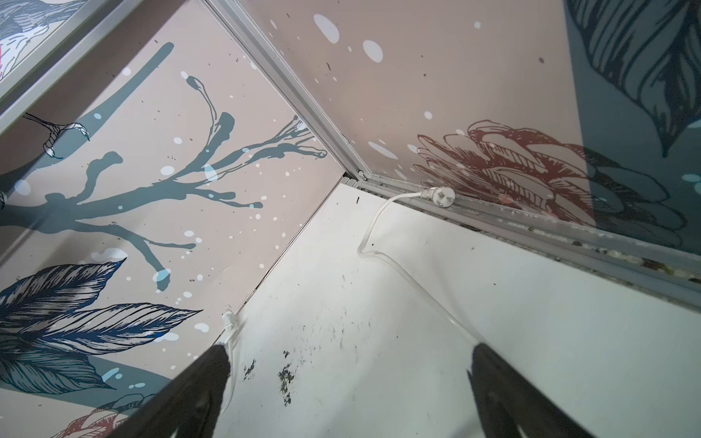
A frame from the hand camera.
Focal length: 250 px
How far must I push the gripper forward so the fingertips line up with the white wall plug near <440, 196>?
=> 28.5 cm.
how far left-right is the white wall plug near <440, 196> relative to the hand
=> 14.4 cm to the right.
